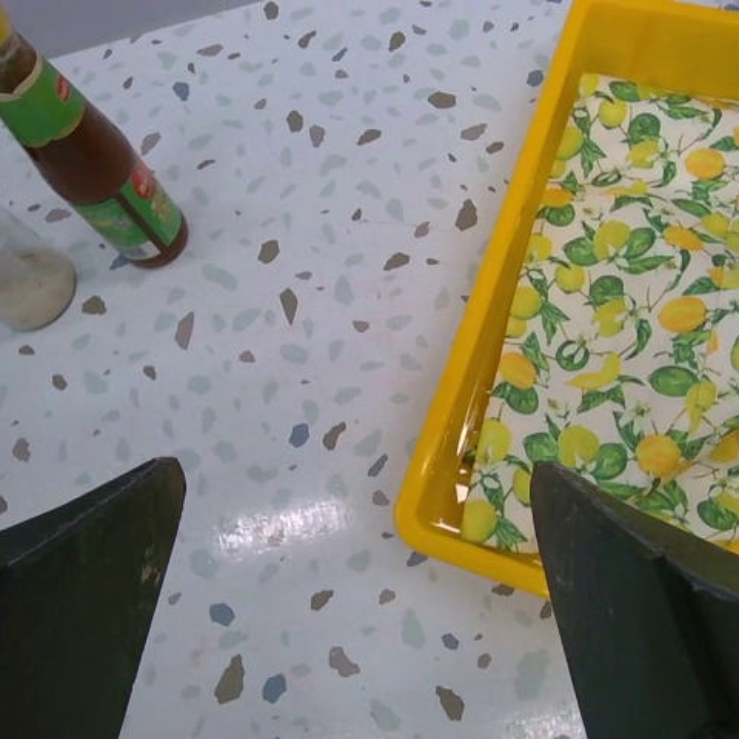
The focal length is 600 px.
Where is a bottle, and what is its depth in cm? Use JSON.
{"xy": [82, 154], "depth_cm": 32.4}
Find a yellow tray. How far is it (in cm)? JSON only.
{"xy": [692, 50], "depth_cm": 39.0}
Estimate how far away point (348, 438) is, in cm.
37.5
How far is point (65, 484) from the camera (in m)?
0.386
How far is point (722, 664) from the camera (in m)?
0.067
